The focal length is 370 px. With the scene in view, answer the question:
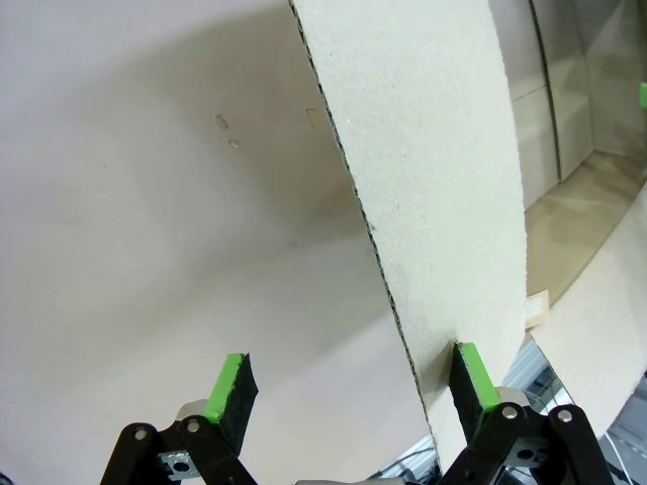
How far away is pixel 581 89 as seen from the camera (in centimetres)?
35.8

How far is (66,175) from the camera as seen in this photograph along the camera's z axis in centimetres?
16.6

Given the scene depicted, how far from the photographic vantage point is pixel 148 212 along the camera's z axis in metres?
0.196

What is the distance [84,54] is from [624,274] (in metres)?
0.452

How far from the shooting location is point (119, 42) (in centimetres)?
15.7

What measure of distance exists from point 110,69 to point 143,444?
0.600 feet

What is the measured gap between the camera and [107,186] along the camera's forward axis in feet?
0.592

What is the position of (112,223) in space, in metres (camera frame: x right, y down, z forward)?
(-0.122, -0.014, 0.188)

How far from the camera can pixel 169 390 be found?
238 millimetres

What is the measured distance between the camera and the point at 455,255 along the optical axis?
0.129 m

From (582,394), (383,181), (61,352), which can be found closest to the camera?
(383,181)

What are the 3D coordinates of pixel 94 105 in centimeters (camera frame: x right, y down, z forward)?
(-12.5, -7.8, 16.2)

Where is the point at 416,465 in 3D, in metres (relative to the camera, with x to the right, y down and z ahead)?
(0.206, 0.483, 0.696)

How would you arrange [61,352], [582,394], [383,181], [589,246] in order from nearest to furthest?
[383,181] → [61,352] → [582,394] → [589,246]

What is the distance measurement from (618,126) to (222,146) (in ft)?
1.594

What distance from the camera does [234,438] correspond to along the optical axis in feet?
0.349

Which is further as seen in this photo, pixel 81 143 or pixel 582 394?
pixel 582 394

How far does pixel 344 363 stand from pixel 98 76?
0.927 feet

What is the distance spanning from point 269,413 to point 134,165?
223mm

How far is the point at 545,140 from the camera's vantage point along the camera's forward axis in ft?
1.134

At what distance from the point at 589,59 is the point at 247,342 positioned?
0.520 meters

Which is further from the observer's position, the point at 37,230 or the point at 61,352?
the point at 61,352

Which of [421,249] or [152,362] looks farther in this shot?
[152,362]
